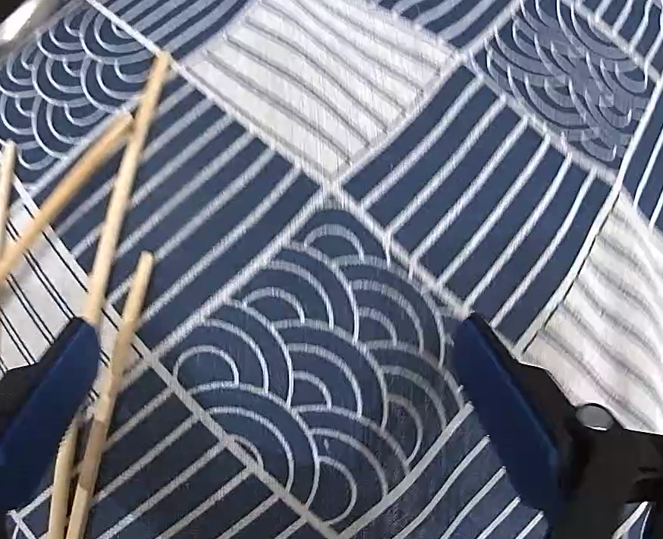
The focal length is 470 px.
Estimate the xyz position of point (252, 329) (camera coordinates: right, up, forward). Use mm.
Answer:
(-22, -17, 131)

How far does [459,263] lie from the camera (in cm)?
13.8

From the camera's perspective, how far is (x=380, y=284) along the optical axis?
0.135 meters

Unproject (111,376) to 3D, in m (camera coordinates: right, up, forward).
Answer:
(-0.063, -0.034, 0.124)

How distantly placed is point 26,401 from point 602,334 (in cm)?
15.6

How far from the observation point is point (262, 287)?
0.439ft

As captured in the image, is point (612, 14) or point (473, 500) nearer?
point (473, 500)

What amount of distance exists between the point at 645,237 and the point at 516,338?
6.7 cm

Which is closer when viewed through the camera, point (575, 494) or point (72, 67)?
point (575, 494)

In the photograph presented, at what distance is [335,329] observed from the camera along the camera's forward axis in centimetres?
13.1

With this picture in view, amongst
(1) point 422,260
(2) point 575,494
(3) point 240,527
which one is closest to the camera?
(2) point 575,494

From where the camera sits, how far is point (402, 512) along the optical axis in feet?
0.388

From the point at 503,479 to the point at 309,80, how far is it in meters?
0.144

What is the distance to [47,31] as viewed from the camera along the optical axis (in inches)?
6.23

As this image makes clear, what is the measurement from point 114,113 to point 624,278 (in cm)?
18.9

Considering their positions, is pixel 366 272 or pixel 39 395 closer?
pixel 39 395

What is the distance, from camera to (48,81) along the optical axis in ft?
0.495

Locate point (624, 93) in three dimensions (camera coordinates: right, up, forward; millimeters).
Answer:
(127, 66, 159)

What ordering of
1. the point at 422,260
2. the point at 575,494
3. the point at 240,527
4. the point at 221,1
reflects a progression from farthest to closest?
the point at 221,1 > the point at 422,260 > the point at 240,527 > the point at 575,494

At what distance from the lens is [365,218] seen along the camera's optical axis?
14.1cm

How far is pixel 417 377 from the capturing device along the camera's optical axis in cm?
12.9

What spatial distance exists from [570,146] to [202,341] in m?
0.141

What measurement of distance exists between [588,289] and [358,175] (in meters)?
0.085
